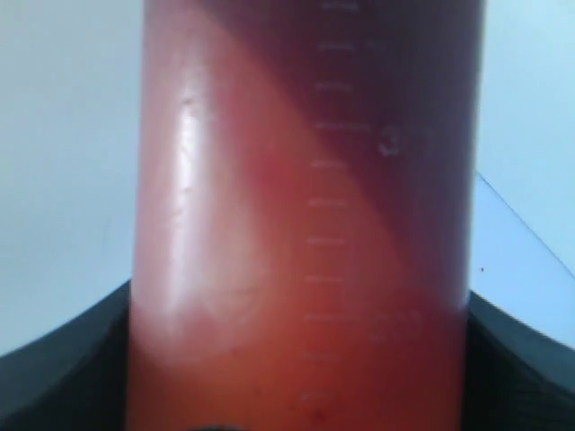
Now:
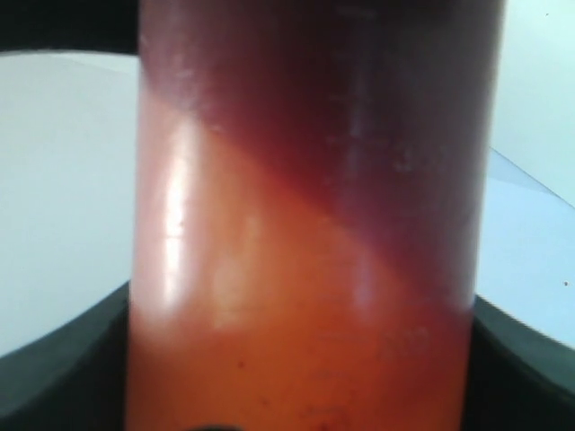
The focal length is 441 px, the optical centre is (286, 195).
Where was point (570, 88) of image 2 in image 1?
[522, 55]
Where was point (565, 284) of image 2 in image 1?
[483, 268]
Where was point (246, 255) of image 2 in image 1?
moved
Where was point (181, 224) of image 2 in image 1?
moved
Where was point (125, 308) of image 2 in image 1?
on the gripper
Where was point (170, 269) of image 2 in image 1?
moved
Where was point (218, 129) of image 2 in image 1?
moved
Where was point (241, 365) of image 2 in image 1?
moved
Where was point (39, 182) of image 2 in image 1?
out of view
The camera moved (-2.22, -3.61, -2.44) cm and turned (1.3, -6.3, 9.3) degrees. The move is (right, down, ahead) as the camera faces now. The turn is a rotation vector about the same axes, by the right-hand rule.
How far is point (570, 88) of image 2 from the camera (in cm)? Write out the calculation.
Same point in image 1: (522, 55)
Lens distortion: small
With the camera's turn undone = (522, 55) rotated by (-1.3, 6.3, -9.3) degrees = (559, 15)
Parallax in y = 15 - 88 = -73 px
Pixels from centre = 15 - 195 = -180 px
Depth = (focal length · move down - pixels from centre · move ahead) / parallax = (441 · (-3.61) - (-180) · (-2.44)) / (-73) = (-1592.01 - 439.2) / (-73) = -2031.21 / (-73) = 27.8 cm
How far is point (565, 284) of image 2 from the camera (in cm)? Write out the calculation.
Same point in image 1: (483, 268)
Lens distortion: small
With the camera's turn undone = (483, 268) rotated by (-1.3, 6.3, -9.3) degrees = (556, 244)
Parallax in y = 244 - 284 = -40 px
Pixels from centre = 244 - 195 = 49 px
Depth = (focal length · move down - pixels from centre · move ahead) / parallax = (441 · (-3.61) - 49 · (-2.44)) / (-40) = (-1592.01 - (-119.56)) / (-40) = -1472.45 / (-40) = 36.8 cm
